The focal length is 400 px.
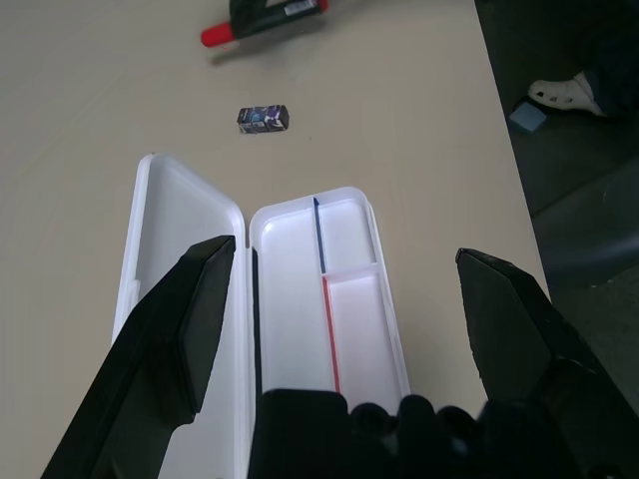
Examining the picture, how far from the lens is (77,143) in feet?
1.319

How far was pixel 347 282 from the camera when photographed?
0.248 meters

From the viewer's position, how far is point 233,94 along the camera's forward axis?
0.366 metres

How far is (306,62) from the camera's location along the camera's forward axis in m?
0.356

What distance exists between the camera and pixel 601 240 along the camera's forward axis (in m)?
0.367

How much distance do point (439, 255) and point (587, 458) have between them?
0.179 meters

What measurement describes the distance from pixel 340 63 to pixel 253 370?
0.262 meters

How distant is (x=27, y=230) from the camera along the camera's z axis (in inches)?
14.31

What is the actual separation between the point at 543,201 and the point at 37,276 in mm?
1077

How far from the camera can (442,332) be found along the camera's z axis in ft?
0.725

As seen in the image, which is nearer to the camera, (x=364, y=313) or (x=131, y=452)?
(x=131, y=452)

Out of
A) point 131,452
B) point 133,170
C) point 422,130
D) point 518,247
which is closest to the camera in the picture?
point 131,452

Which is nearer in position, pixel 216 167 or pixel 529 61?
pixel 216 167

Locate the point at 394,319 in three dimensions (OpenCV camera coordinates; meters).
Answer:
(0.045, 0.047, 0.229)

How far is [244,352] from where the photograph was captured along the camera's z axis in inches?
9.25

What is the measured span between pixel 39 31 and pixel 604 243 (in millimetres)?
744

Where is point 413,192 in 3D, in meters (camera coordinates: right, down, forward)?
(0.065, -0.032, 0.265)

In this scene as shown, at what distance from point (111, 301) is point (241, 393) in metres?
0.142

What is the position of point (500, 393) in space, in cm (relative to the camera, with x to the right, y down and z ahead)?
(4.3, 3.6, 9.1)

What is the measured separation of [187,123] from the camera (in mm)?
367

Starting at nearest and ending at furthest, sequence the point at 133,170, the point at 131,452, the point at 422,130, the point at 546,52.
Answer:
the point at 131,452, the point at 422,130, the point at 133,170, the point at 546,52

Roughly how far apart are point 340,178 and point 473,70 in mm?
130

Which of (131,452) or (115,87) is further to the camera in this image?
(115,87)
